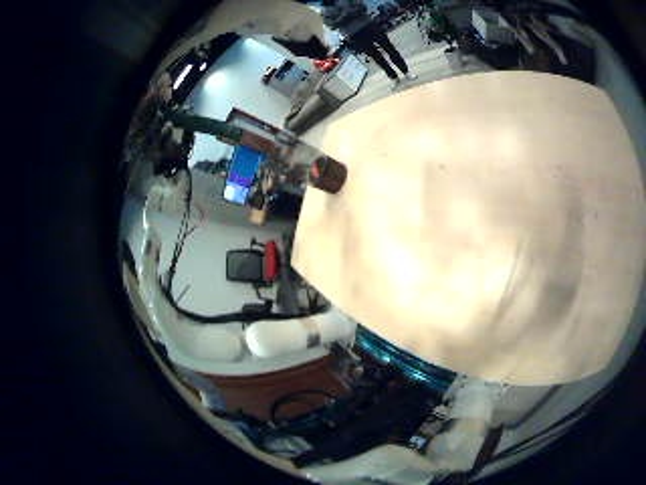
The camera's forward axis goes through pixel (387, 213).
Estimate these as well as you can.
The camera depth at the spot at pixel (382, 211) is 387 millimetres.
Of the spot at pixel (330, 285) and the spot at pixel (253, 261), nearest the camera position is the spot at pixel (330, 285).
From where the picture was taken, the spot at pixel (404, 203) is about 354 millimetres away.
Looking through the camera, the spot at pixel (317, 112) is about 2485 millimetres away.
In this photo, of the spot at pixel (317, 170) and the spot at pixel (469, 195), the one closer to the camera is the spot at pixel (469, 195).
